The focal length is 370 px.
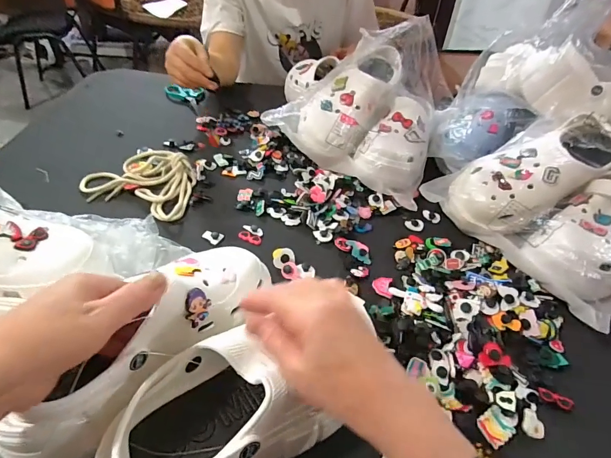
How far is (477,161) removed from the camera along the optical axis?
0.584 m

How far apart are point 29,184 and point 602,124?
0.890m

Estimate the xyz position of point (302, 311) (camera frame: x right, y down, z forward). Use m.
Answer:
(-0.002, 0.055, 0.248)

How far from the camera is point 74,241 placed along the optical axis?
39.5cm

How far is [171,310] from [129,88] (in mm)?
787

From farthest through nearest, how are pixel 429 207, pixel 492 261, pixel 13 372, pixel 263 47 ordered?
pixel 263 47 > pixel 429 207 > pixel 492 261 > pixel 13 372

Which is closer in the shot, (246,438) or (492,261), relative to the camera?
(246,438)

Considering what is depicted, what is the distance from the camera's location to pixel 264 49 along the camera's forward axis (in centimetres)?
101.6

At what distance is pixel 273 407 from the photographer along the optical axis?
26.2cm

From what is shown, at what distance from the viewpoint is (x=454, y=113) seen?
2.449 feet

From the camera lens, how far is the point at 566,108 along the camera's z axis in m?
0.577

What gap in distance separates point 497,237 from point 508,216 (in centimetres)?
3.4

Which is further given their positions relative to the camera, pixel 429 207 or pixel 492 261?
pixel 429 207

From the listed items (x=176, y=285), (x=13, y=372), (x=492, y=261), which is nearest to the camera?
(x=13, y=372)

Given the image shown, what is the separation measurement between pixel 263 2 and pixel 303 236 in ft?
2.268

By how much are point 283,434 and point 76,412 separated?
5.75 inches

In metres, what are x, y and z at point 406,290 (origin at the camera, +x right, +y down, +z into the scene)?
(0.124, 0.076, 0.457)

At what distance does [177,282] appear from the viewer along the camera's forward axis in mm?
310

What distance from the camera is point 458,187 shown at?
1.910 feet

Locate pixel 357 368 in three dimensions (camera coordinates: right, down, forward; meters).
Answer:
(0.032, 0.085, 0.227)

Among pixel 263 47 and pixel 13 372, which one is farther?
pixel 263 47

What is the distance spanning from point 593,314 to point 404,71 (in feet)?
1.612

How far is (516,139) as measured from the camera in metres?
0.605
